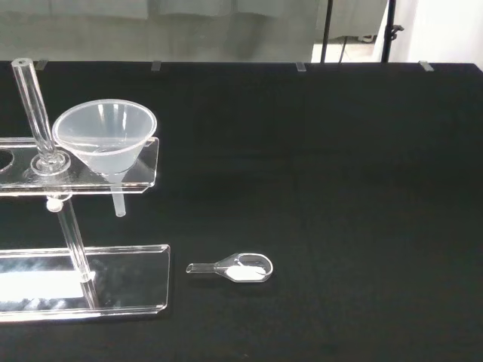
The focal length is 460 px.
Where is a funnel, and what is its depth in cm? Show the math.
Location: (106, 135)
Endpoints: (89, 168), (153, 114)
Size in pixels = sqrt((153 - 89)^2 + (168 - 114)^2) = 84 px
Real size ≈ 7.6 cm
Depth = focal length * real size / size in pixels = 460 * 7.6 / 84 = 41.6 cm
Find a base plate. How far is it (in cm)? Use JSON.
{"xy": [128, 283], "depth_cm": 55.6}
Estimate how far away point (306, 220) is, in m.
0.654
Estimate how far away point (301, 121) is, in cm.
85.0
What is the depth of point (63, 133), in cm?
41.7
